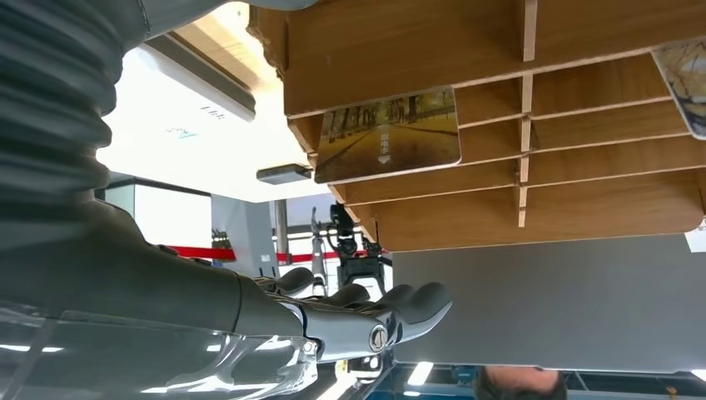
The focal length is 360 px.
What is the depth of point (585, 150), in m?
0.184
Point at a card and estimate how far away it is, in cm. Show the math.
Position in the image: (388, 137)
Endpoints: (319, 147), (457, 125)
Apparent size = sqrt((457 - 319)^2 + (147 - 125)^2) = 140 px
Physical size: about 5.3 cm
Depth = focal length * physical size / apparent size = 360 * 5.3 / 140 = 13.6 cm
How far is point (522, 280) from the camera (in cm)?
33.2
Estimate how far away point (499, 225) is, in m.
0.238
